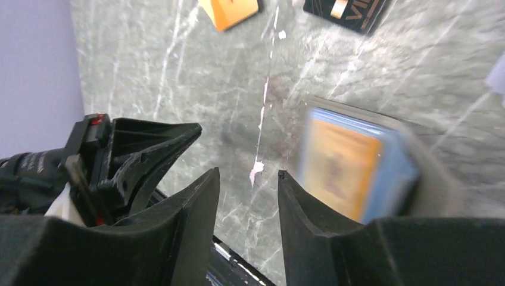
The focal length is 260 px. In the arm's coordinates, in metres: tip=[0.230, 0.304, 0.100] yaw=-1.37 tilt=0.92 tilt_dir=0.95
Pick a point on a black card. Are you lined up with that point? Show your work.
Black card: pixel (351, 13)
Going straight down, the gripper lands at: (322, 144)
Gap right in the image: about 0.020 m
Gap up in the image: about 0.096 m
Image right, in the arm's axes = (cos(yaw), sin(yaw)) = (cos(-1.37), sin(-1.37)) = (0.199, -0.980)
Image up, in the arm's axes = (-sin(yaw), cos(yaw)) = (0.980, 0.199)
Move = gap right * image right + gap up * image up = 0.020 * (0.199, -0.980) + 0.096 * (0.980, 0.199) = (0.098, 0.000) m
New position = tip + move = (0.230, 0.304) + (0.098, 0.000) = (0.328, 0.304) m
Length of the move = sqrt(0.098^2 + 0.000^2) = 0.098 m
Lined up (within 0.02 m)? 0.098 >= 0.02, so no
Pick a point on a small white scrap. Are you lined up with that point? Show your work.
Small white scrap: pixel (258, 167)
Going straight down, the gripper lands at: (322, 144)
Gap right in the image: about -0.068 m
Gap up in the image: about -0.035 m
Image right, in the arm's axes = (cos(yaw), sin(yaw)) = (cos(-1.37), sin(-1.37)) = (0.199, -0.980)
Image up, in the arm's axes = (-sin(yaw), cos(yaw)) = (0.980, 0.199)
Move = gap right * image right + gap up * image up = -0.068 * (0.199, -0.980) + (-0.035) * (0.980, 0.199) = (-0.048, 0.060) m
New position = tip + move = (0.230, 0.304) + (-0.048, 0.060) = (0.182, 0.364) m
Length of the move = sqrt((-0.048)^2 + 0.060^2) = 0.077 m
Lined up (within 0.02 m)? 0.077 >= 0.02, so no
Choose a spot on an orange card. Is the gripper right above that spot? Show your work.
Orange card: pixel (227, 11)
Going straight down, the gripper lands at: (322, 144)
Gap right in the image: about -0.098 m
Gap up in the image: about 0.113 m
Image right, in the arm's axes = (cos(yaw), sin(yaw)) = (cos(-1.37), sin(-1.37)) = (0.199, -0.980)
Image up, in the arm's axes = (-sin(yaw), cos(yaw)) = (0.980, 0.199)
Move = gap right * image right + gap up * image up = -0.098 * (0.199, -0.980) + 0.113 * (0.980, 0.199) = (0.091, 0.119) m
New position = tip + move = (0.230, 0.304) + (0.091, 0.119) = (0.321, 0.423) m
Length of the move = sqrt(0.091^2 + 0.119^2) = 0.150 m
Lined up (within 0.02 m)? 0.150 >= 0.02, so no
